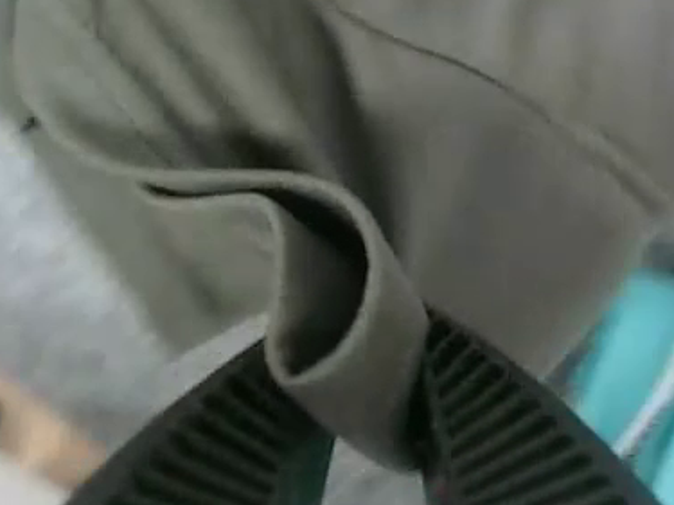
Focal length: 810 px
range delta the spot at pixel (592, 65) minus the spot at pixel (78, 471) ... -3 inches
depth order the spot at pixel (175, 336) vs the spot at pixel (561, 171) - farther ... The spot at pixel (175, 336)
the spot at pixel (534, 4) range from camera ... 8 inches
